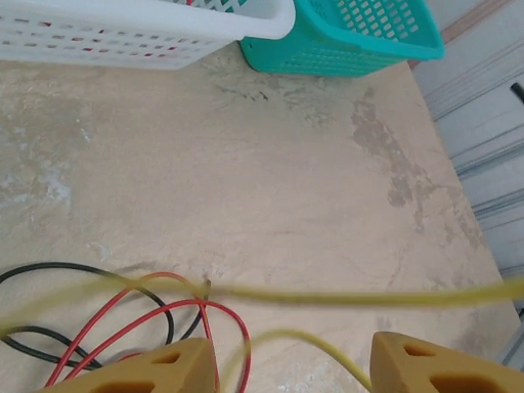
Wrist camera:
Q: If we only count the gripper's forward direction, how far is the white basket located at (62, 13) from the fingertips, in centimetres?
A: Around 11.9 cm forward.
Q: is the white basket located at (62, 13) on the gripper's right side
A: no
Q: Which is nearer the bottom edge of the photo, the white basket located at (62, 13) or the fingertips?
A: The fingertips are nearer the bottom of the photo than the white basket located at (62, 13).
